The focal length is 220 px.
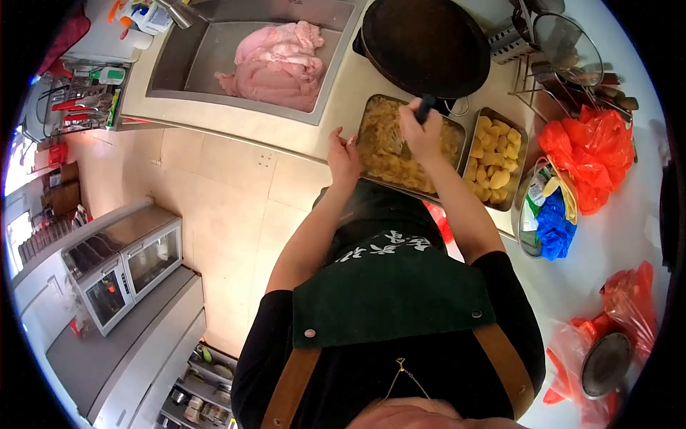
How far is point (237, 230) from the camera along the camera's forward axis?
1487 millimetres

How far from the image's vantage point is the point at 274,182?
1.35m

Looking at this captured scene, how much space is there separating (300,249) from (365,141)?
295mm

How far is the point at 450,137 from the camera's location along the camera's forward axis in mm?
479

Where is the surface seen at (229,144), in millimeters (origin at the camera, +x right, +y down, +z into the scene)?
(-736, -477, 1257)

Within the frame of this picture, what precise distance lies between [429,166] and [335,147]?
7.77 inches

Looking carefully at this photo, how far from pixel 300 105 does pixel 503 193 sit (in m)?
0.66

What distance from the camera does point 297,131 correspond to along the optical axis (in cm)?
50.1

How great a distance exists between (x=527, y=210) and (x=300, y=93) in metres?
0.77

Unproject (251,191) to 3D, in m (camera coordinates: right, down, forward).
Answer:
(-0.591, -0.165, 1.370)

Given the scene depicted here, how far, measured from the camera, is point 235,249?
154.3 cm

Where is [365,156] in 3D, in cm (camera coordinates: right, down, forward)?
(5.7, -14.2, 50.2)

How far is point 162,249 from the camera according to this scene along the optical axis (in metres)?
1.35

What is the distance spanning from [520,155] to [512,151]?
35 millimetres

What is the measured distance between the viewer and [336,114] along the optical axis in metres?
0.49

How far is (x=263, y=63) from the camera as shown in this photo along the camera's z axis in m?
0.54

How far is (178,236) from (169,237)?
8.0 centimetres

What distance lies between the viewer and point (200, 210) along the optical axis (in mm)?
1445
